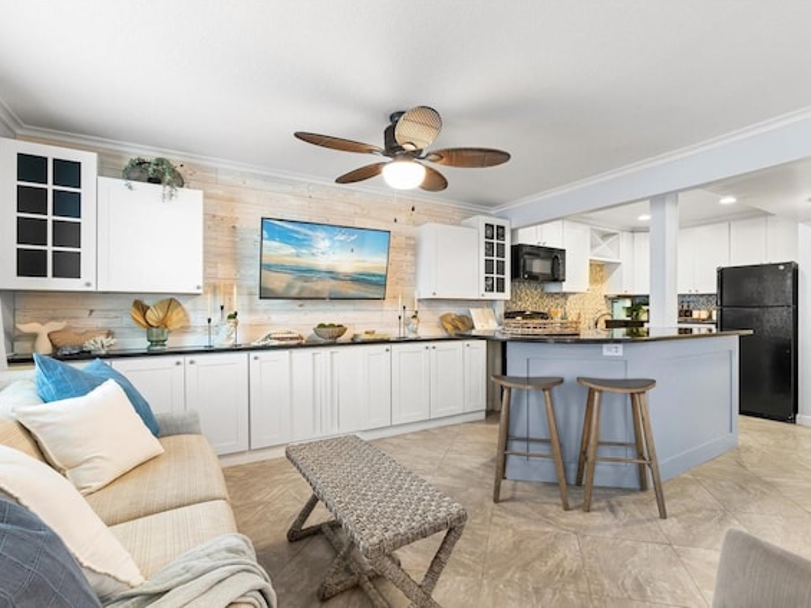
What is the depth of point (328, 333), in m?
3.826
